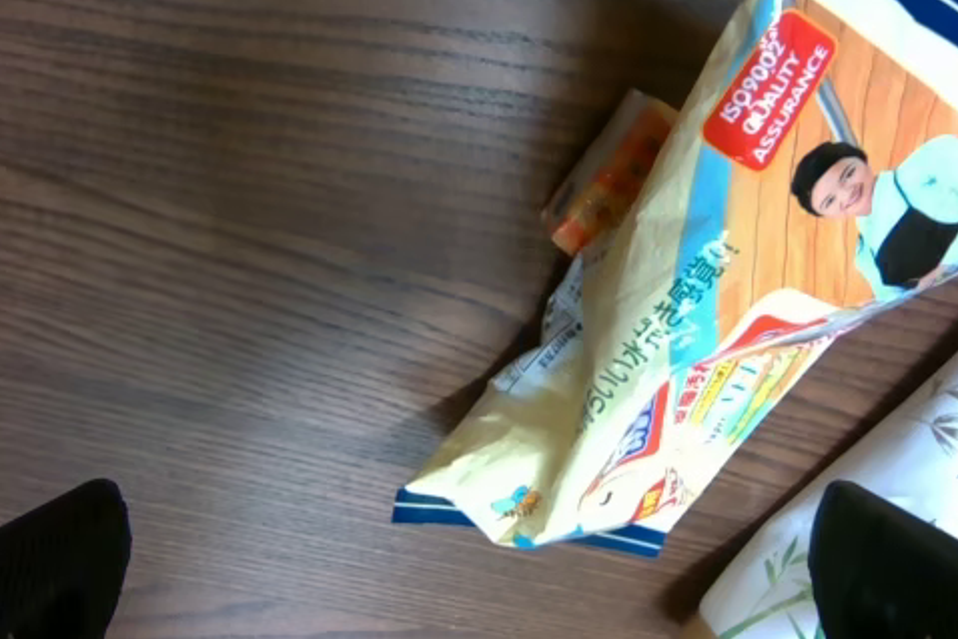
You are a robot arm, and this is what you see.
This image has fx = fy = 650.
Question: What is the snack bag @ [880, 149]'s position relative to the fingertips, in the tool frame?
Answer: 9.5 centimetres to the right, 3.7 centimetres up, 7.3 centimetres forward

